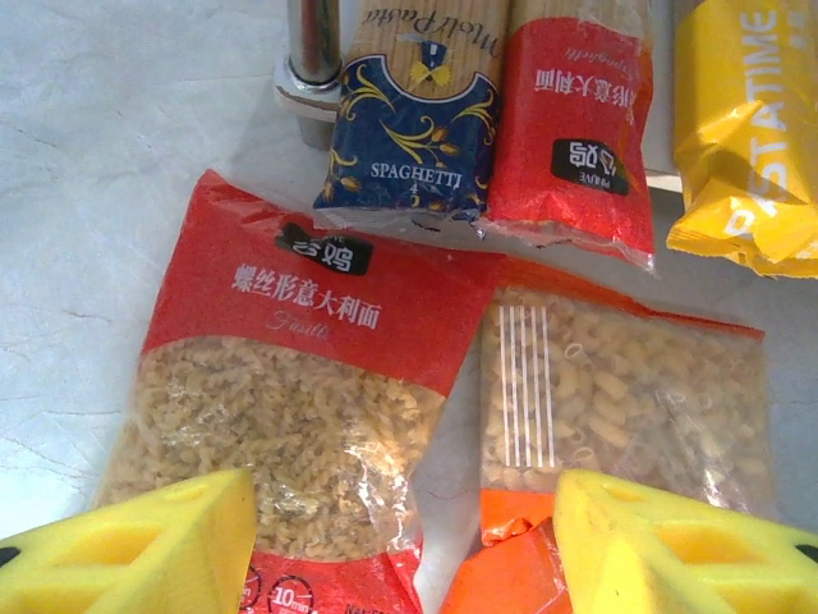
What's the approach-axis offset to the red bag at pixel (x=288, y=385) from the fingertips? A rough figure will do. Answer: 0.13 metres
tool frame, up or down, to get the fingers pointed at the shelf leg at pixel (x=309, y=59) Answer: up
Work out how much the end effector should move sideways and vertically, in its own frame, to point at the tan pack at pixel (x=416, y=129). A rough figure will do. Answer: 0.01 metres right, then 0.05 metres up
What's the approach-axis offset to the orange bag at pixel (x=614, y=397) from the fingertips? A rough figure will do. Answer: 0.14 metres
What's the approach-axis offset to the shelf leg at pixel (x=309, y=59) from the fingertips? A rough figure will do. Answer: 0.19 metres
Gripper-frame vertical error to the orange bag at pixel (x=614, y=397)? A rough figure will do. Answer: 0.08 metres down
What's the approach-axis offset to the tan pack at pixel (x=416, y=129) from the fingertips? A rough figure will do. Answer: 0.16 metres
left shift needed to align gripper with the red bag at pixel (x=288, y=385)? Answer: yes
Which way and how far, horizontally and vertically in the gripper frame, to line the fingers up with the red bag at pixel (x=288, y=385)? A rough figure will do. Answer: 0.06 metres left, then 0.07 metres down
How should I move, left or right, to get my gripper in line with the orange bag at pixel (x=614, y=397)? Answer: right
